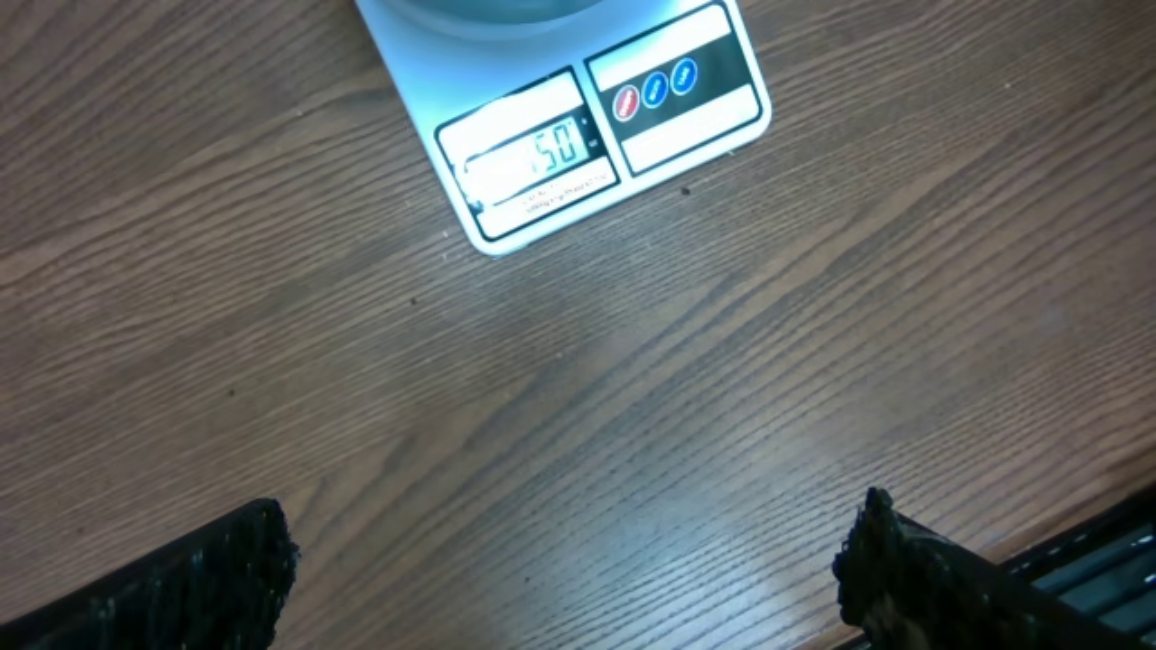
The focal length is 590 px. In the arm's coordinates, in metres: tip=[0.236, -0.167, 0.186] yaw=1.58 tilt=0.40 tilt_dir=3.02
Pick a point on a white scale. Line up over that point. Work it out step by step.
White scale: at (571, 107)
Going straight down, the gripper lands at: (556, 371)
Offset right in the image ~ 0.006 m
Offset up in the image ~ 0.122 m
Image right, in the arm's axes = (cos(yaw), sin(yaw)) = (cos(1.58), sin(1.58)) = (-0.009, 1.000)
Image up, in the arm's axes = (-sin(yaw), cos(yaw)) = (-1.000, -0.009)
Move = offset right * image right + offset up * image up = 0.006 * (-0.009, 1.000) + 0.122 * (-1.000, -0.009) = (-0.122, 0.005) m
New position = tip + move = (0.236, -0.167) + (-0.122, 0.005) = (0.114, -0.162) m
Distance to move = sqrt((-0.122)**2 + 0.005**2) = 0.122 m
Lined up to begin with (within 0.02 m)? 0.122 >= 0.02, so no
